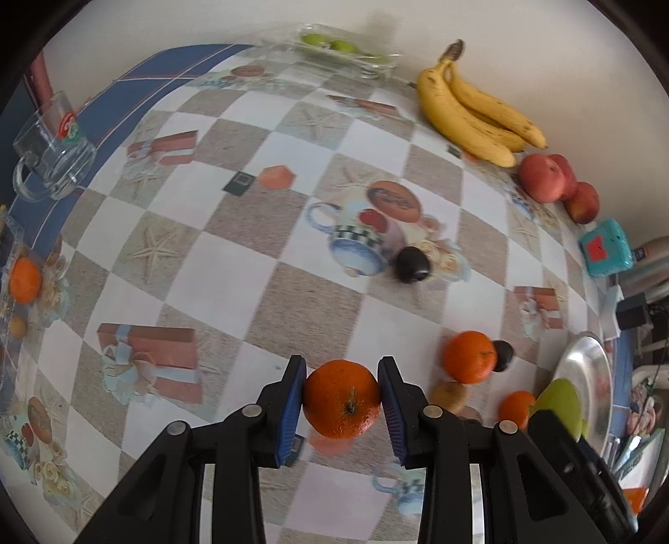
Looking at this photo, would you say the point at x=415, y=296 is nearer to the camera than the point at x=463, y=193?
Answer:
Yep
How far away does the orange located at x=340, y=398 sit from the point where this was shot in inches?
Answer:
3.9
For my depth test, please say which of the point at x=439, y=334 and the point at x=240, y=475 is the farther object.
Answer:
point at x=439, y=334
